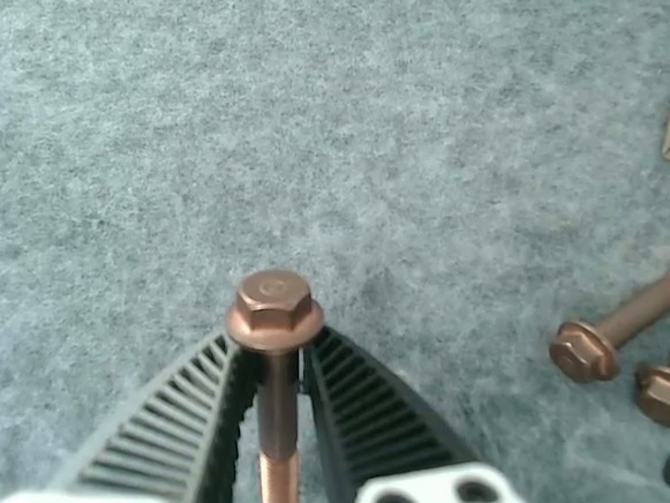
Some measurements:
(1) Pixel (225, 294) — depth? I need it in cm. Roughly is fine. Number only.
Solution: 17
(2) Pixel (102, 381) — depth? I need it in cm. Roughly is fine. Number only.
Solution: 16
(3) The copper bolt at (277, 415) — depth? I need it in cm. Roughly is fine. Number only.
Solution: 12
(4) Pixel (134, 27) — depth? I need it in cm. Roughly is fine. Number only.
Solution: 23
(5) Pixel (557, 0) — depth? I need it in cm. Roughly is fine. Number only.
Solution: 23
